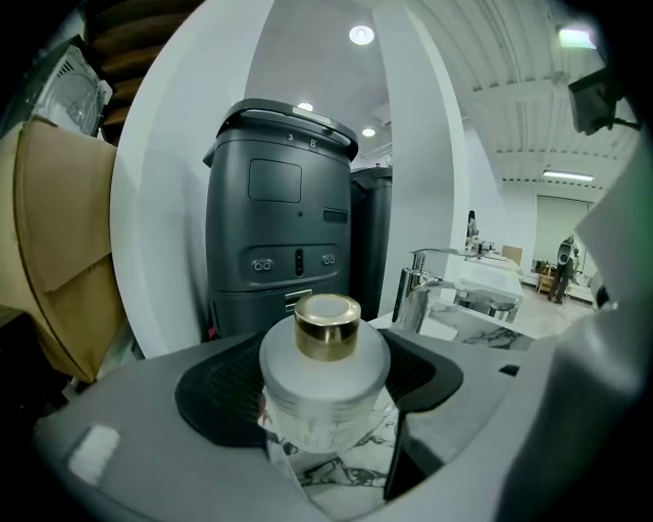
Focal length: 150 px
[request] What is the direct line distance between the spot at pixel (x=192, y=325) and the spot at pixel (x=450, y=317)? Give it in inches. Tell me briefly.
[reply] About 34.2in apart.
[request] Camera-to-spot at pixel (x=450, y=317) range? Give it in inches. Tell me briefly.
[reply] I'd say 11.5in.
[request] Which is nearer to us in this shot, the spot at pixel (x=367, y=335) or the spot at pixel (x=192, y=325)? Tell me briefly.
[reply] Closer: the spot at pixel (x=367, y=335)
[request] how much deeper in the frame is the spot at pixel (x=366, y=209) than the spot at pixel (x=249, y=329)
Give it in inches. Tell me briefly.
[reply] by 15.5in
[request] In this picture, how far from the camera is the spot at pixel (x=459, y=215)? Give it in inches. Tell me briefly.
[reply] I'd say 15.5in.
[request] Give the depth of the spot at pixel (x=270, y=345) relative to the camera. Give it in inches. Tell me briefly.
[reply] About 3.4in from the camera.
